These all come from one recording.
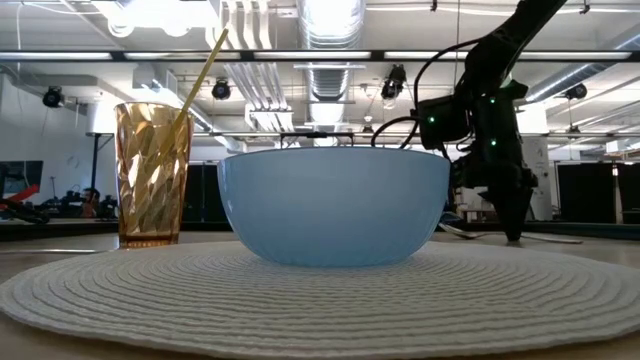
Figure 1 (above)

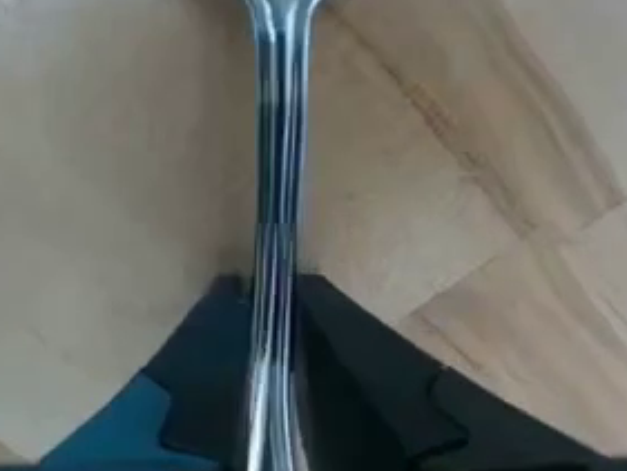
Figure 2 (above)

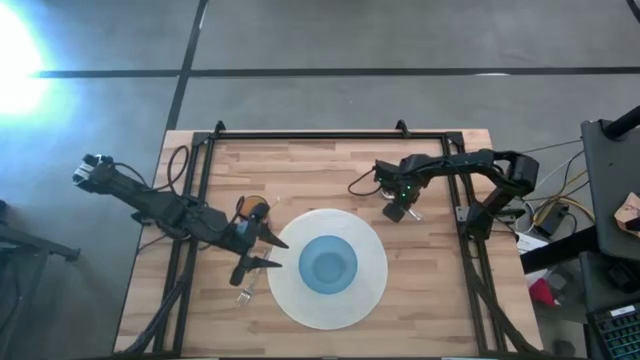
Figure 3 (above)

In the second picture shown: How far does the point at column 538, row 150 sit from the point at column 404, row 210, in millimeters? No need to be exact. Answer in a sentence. The point at column 538, row 150 lies at a distance from the point at column 404, row 210 of about 21mm.
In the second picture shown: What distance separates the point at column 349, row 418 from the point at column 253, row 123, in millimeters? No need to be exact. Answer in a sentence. In the real scene, the point at column 349, row 418 and the point at column 253, row 123 are separated by 42mm, point to point.
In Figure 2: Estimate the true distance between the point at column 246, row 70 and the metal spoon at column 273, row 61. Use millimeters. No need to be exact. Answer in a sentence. The 3D distance between the point at column 246, row 70 and the metal spoon at column 273, row 61 comes to 7mm.
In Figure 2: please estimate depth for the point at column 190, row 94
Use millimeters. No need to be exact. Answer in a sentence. The picture puts the point at column 190, row 94 at a depth of 97mm.
